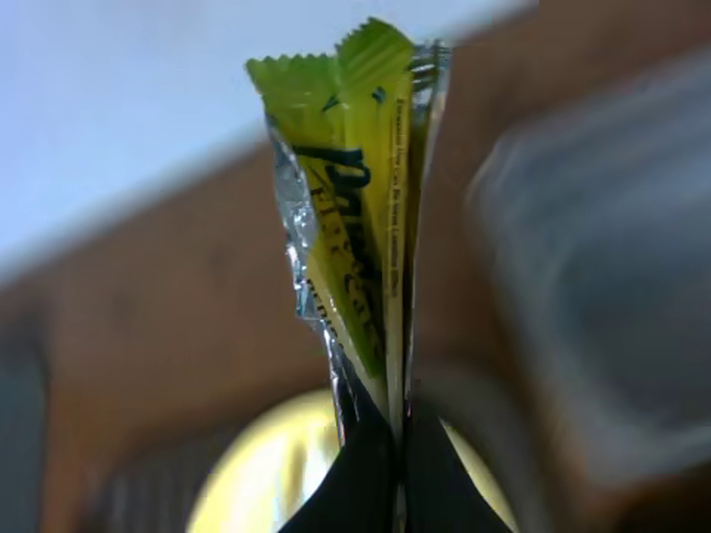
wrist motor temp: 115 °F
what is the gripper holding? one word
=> wrapper
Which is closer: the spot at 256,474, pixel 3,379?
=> The spot at 256,474
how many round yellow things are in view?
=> just one
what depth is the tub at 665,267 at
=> 9.6 inches
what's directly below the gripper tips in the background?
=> a round pale yellow object
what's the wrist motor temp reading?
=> The wrist motor temp reads 115 °F.
